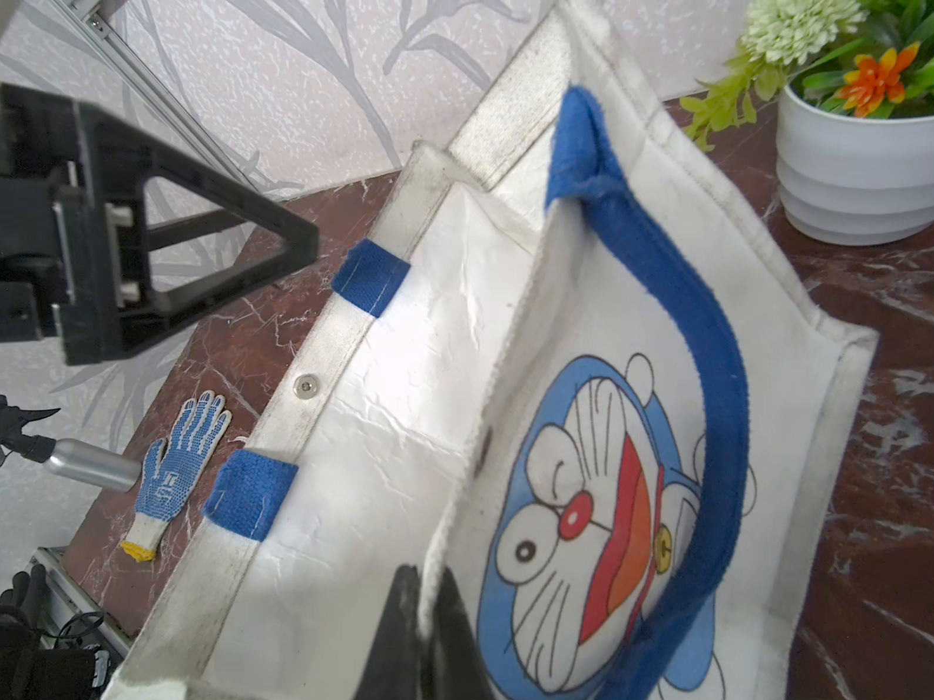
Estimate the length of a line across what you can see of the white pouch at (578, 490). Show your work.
Actual size ≈ 32.2 cm
Edge pixels: (311, 333), (797, 619)
Size in the image = √((797 - 311)² + (619 - 333)²) = 564 px
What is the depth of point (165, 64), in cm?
69.9
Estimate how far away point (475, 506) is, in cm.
9.9
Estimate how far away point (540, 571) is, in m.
0.117
